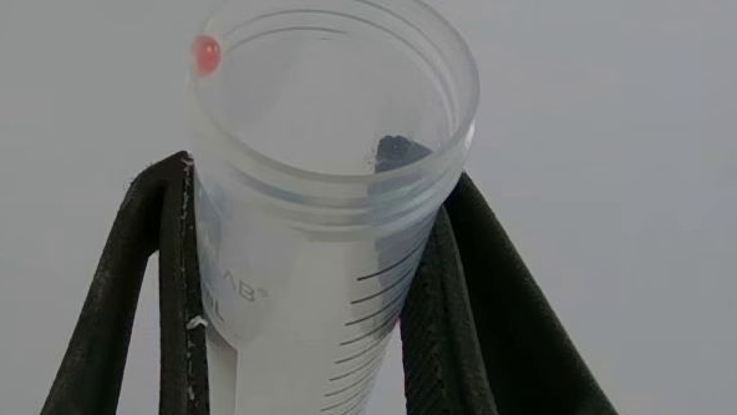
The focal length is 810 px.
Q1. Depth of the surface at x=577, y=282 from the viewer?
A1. 0.407 metres

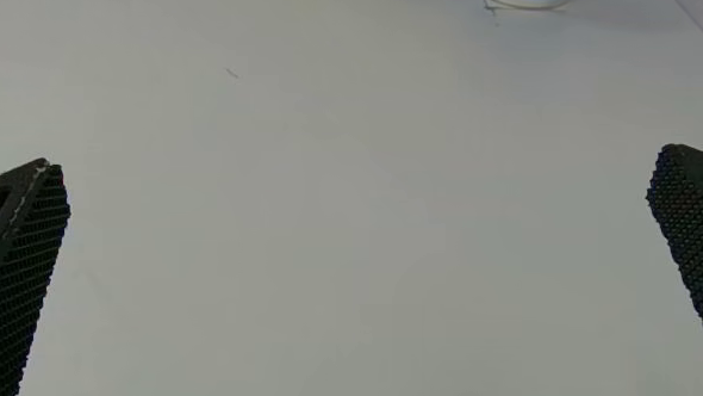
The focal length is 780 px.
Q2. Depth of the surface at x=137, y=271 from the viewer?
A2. 0.301 metres

